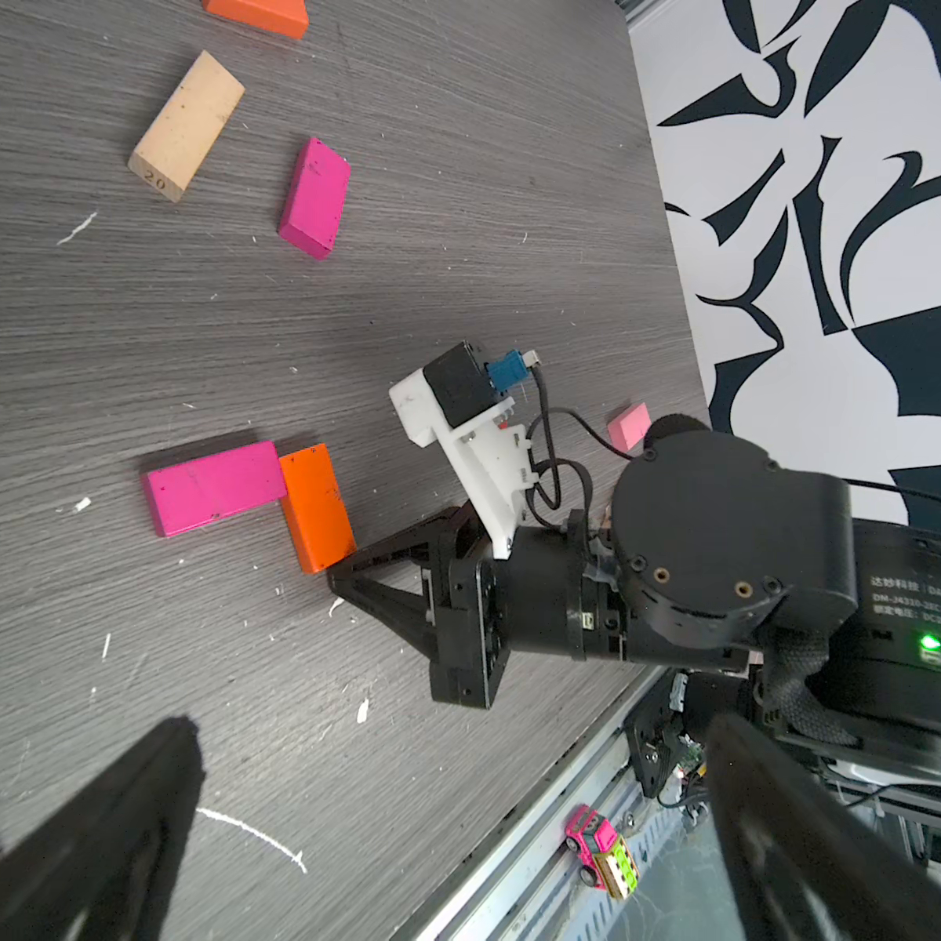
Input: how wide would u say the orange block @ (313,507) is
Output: 1.2 inches
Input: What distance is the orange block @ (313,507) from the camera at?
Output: 11.0 inches
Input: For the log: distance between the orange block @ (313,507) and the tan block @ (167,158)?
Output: 6.8 inches
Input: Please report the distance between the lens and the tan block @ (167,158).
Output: 9.9 inches
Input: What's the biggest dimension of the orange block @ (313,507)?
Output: 2.3 inches
